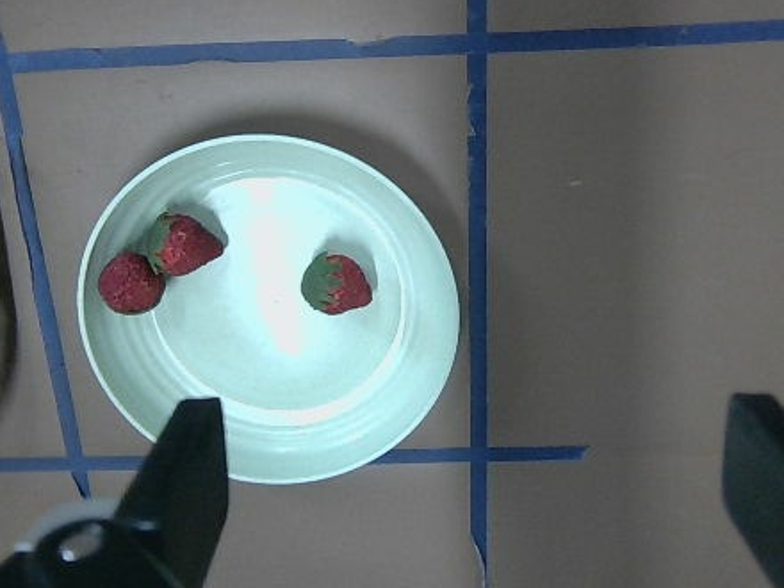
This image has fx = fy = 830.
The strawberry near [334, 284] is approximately 3.2 centimeters in width.
